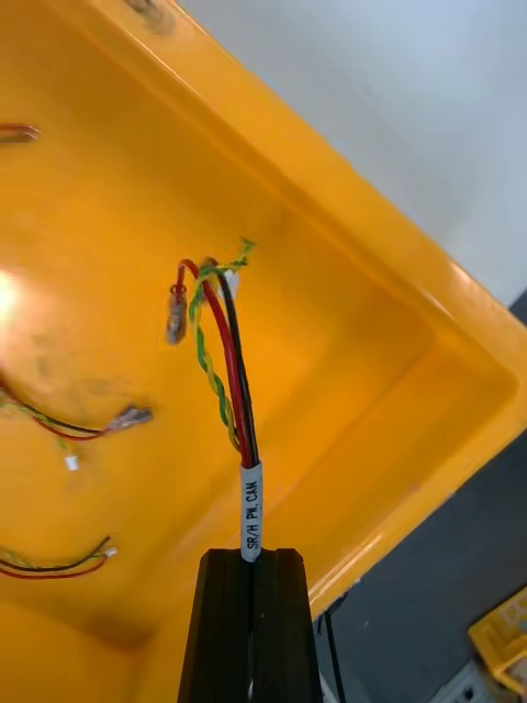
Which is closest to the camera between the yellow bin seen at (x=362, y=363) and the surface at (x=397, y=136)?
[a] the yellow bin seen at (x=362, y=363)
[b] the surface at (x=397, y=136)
b
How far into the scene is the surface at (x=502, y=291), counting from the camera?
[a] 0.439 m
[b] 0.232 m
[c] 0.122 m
b
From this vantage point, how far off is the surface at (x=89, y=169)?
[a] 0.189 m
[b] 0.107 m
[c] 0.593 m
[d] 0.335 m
a
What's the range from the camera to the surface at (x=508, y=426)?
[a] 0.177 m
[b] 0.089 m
a
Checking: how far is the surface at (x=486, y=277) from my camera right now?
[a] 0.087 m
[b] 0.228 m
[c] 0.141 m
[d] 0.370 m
b
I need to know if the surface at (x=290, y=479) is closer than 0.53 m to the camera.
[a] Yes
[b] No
a
